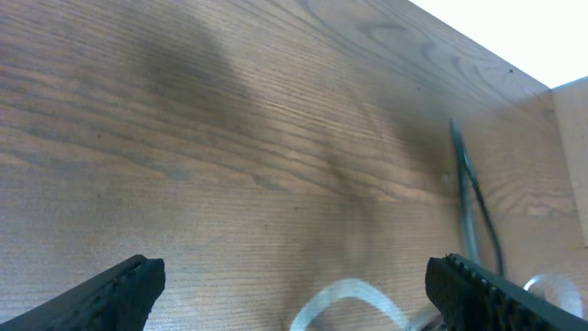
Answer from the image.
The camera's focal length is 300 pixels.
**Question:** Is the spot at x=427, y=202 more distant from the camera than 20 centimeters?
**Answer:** Yep.

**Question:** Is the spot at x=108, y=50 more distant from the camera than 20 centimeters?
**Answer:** Yep.

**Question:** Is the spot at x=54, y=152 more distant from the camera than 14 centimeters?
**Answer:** Yep.

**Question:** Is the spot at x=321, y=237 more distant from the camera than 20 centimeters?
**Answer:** Yep.

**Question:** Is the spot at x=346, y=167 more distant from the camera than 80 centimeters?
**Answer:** Nope.

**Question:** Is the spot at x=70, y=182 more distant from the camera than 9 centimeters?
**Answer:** Yep.

